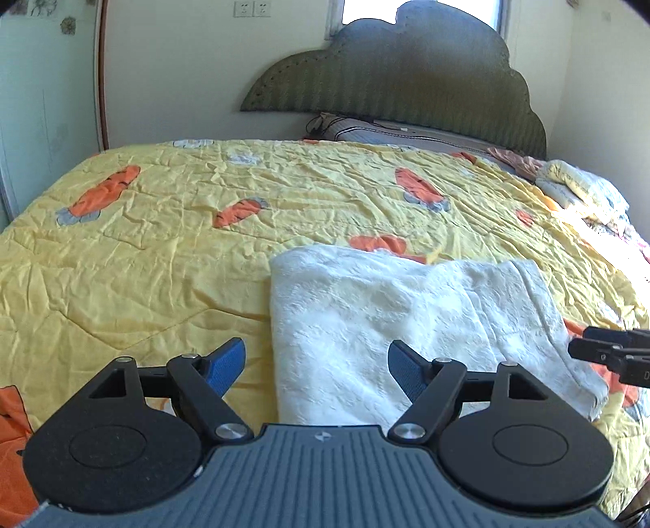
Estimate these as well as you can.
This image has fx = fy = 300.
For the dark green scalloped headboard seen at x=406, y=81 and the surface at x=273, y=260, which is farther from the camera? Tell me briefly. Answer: The dark green scalloped headboard seen at x=406, y=81, by depth.
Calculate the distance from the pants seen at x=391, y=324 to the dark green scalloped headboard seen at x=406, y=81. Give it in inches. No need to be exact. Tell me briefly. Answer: 62 in
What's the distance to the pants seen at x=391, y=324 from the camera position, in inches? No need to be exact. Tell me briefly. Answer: I'd say 9 in.
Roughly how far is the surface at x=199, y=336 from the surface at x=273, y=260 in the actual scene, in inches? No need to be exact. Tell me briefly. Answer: approx 4 in
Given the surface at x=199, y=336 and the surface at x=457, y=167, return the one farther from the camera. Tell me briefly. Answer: The surface at x=457, y=167 is the farther one.
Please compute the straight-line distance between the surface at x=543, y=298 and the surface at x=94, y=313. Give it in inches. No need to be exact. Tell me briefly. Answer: It's about 18 in.
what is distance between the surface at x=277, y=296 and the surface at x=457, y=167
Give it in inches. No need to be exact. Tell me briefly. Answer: Roughly 30 in.
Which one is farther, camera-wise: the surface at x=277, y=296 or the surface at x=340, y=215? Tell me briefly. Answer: My answer is the surface at x=340, y=215.
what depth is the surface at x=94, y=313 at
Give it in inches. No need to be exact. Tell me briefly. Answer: It's 9 in away.
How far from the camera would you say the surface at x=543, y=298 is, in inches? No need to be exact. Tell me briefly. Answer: The surface at x=543, y=298 sits about 10 in away.
